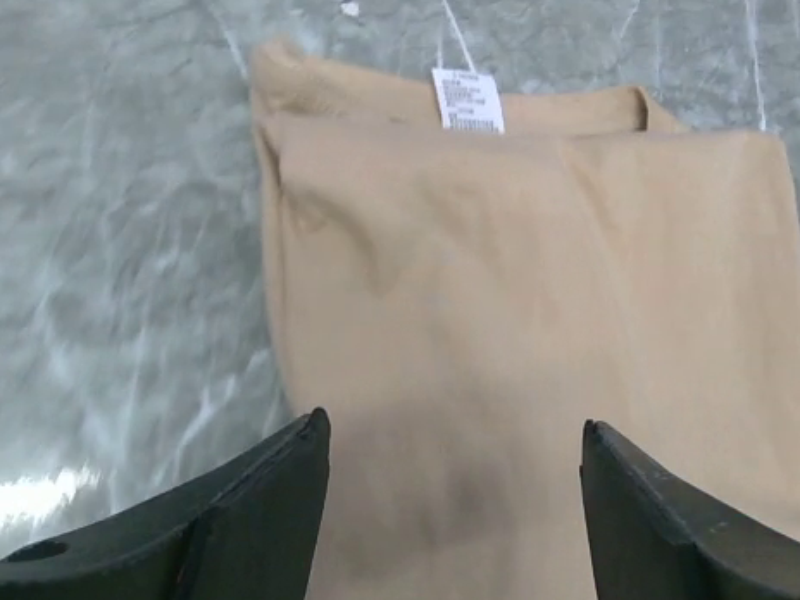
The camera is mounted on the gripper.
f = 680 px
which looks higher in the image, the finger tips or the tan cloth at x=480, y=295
the tan cloth at x=480, y=295

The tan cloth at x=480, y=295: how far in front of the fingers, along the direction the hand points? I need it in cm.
roughly 9.2 cm

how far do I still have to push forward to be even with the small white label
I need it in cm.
roughly 19.0 cm

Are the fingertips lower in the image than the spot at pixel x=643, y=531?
no

